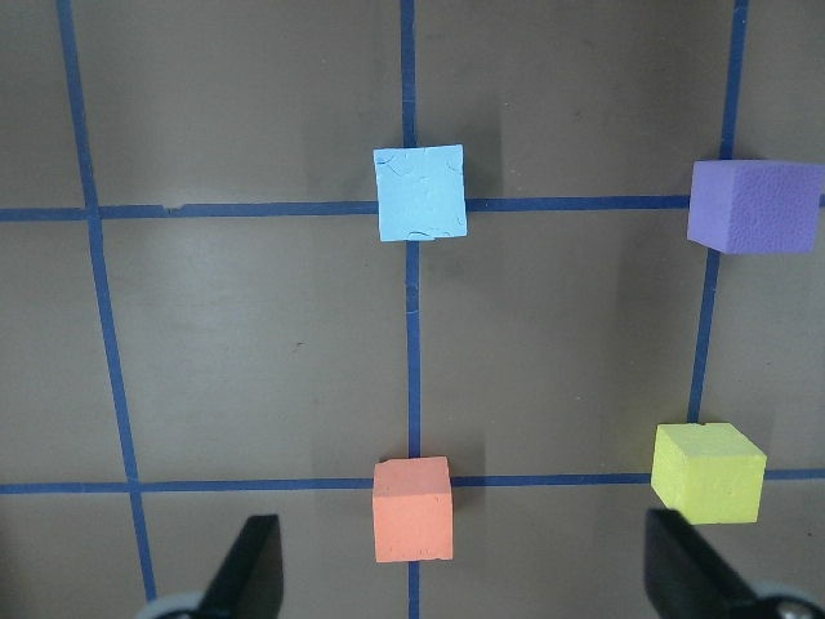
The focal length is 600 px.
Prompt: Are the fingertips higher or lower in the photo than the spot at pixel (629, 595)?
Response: Higher.

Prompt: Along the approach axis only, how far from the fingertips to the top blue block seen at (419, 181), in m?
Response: 0.249 m.

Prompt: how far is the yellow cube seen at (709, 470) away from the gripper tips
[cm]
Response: 36.7 cm.

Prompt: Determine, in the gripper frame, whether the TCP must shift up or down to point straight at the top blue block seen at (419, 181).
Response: Up.

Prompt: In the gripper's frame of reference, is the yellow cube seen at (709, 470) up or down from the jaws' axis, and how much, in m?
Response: 0.096 m down.

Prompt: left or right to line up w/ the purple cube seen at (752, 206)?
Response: Right.

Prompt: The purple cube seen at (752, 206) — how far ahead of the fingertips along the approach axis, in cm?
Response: 25.1 cm.

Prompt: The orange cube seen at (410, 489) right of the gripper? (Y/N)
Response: N.

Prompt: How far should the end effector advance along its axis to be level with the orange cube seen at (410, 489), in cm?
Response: 29.6 cm.

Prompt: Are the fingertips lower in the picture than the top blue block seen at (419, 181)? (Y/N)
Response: Y.

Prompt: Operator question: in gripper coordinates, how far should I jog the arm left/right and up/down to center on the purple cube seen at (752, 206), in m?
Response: 0.211 m to the right / 0.099 m up.

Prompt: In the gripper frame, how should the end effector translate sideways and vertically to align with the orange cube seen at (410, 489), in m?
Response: 0.016 m to the left / 0.116 m down.

